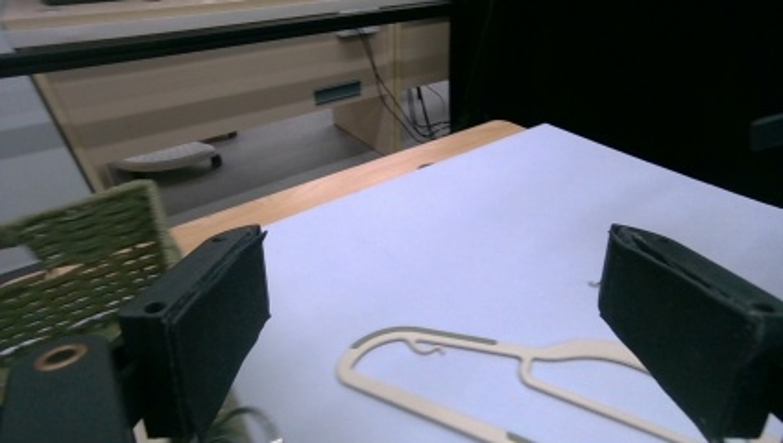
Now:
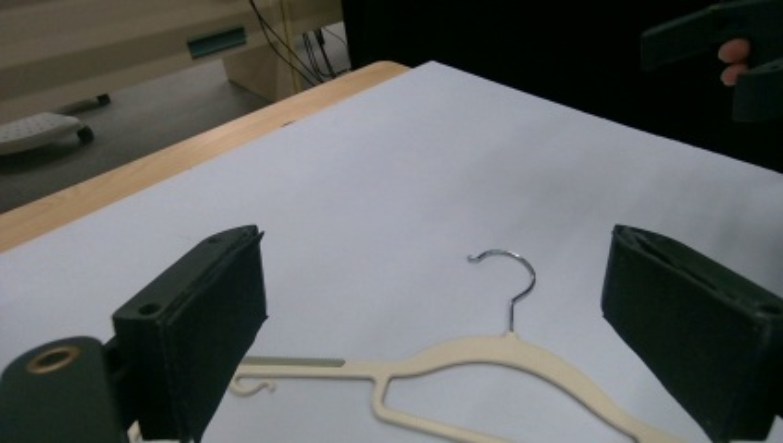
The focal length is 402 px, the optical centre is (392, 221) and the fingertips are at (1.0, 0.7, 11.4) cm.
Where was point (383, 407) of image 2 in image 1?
[530, 377]
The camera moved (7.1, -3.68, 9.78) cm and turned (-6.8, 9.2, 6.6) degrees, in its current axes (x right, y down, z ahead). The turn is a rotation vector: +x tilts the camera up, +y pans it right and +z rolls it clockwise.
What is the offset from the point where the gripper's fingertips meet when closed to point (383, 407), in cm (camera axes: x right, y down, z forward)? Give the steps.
Match in image 1: (530, 377)
Lens distortion: small
With the camera's turn undone = (530, 377) rotated by (6.8, -9.2, -6.6) degrees = (471, 307)
Disparity in y = 307 - 407 = -100 px
Pixels from centre = 307 - 221 = 86 px
Depth = (focal length · move down - pixels from centre · move ahead) / disparity = (402 · (-3.68) - 86 · 9.78) / (-100) = (-1479.36 - 841.08) / (-100) = -2320.44 / (-100) = 23.2 cm
Right of the camera = (x - centre x) · depth / focal length = (383 - 392) · 23.2 / 402 = -0.5 cm
Down from the camera = (y - centre y) · depth / focal length = (407 - 221) · 23.2 / 402 = 10.7 cm
Offset = (right, down, depth) - fingertips = (-0.5, 10.7, 23.2) - (1.0, 0.7, 11.4) = (-1.5, 10.0, 11.8) cm
Would the fingertips close on that exact spot? no
